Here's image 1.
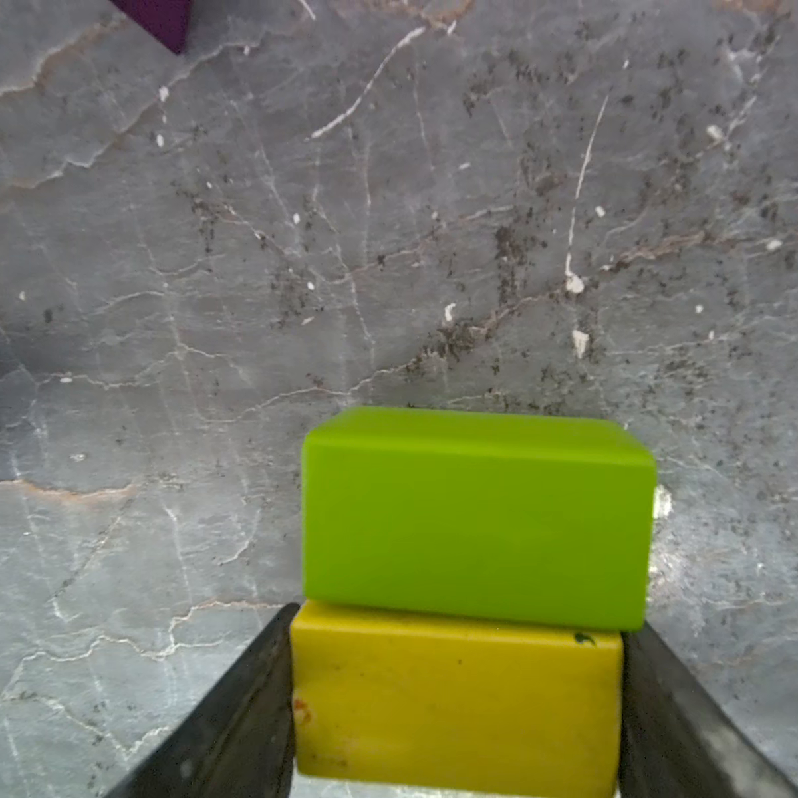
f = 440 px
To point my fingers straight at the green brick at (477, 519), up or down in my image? Should be up.
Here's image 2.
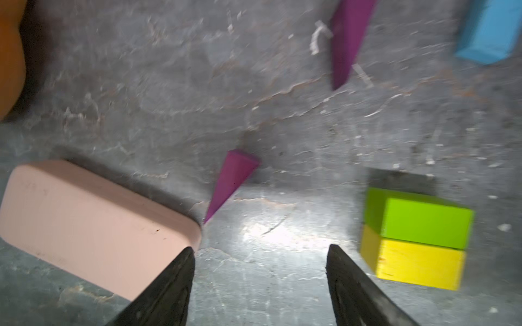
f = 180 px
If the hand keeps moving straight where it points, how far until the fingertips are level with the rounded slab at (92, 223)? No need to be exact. Approximately 4cm.
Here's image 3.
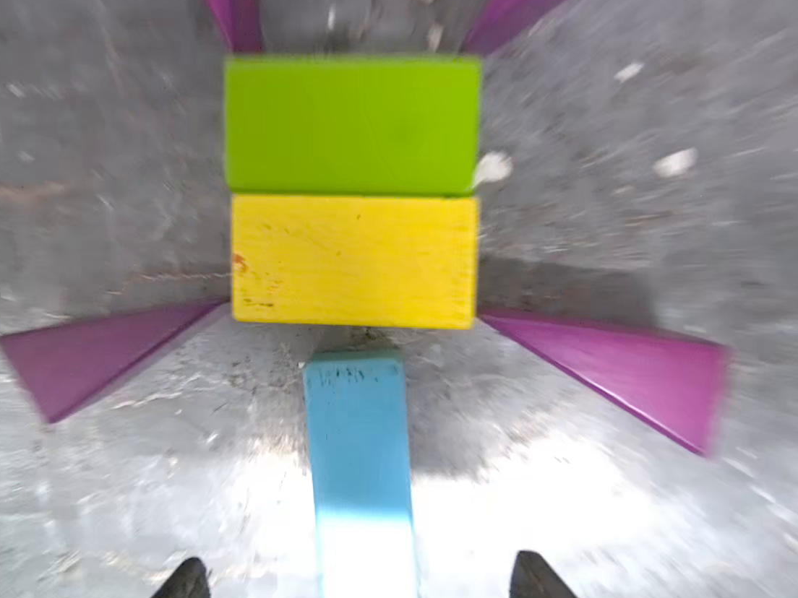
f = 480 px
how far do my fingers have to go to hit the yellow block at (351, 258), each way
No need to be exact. Shift 0cm left, 5cm up and 5cm forward.
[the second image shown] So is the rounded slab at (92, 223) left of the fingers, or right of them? Should be left.
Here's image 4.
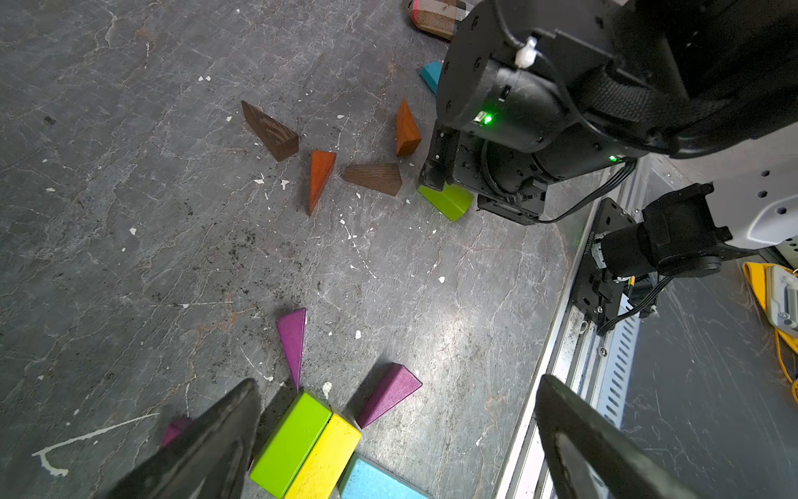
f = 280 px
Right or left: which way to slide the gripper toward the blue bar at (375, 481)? Looks like left.
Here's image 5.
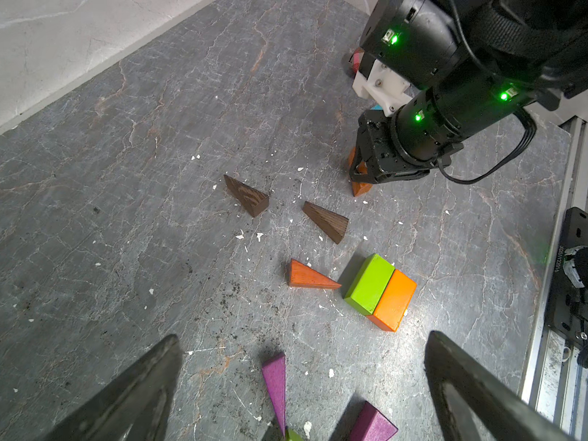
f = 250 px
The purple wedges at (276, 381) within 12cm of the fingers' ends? Nope.
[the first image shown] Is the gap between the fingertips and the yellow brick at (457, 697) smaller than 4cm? Yep.
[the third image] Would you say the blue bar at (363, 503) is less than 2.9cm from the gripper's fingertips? Nope.
